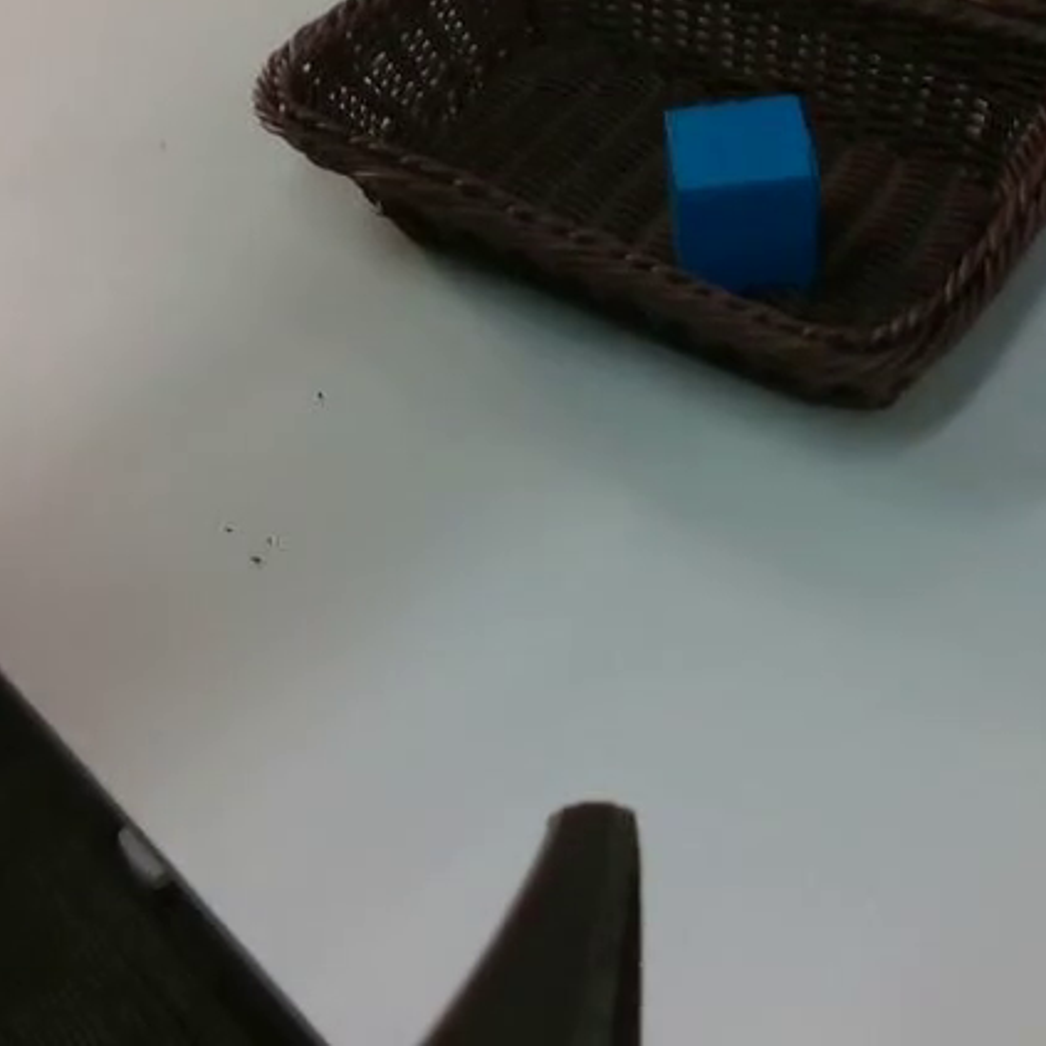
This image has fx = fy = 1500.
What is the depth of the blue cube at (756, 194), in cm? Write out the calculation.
True size ~ 5.0 cm
Edge pixels: (674, 203), (817, 189)
Size in pixels = sqrt((817 - 674)**2 + (203 - 189)**2) = 144 px
Distance = focal length * true size / size in pixels = 1500 * 5.0 / 144 = 52.1 cm
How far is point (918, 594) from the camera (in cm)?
48.3
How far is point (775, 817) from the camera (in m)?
0.433
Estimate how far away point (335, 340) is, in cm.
57.5
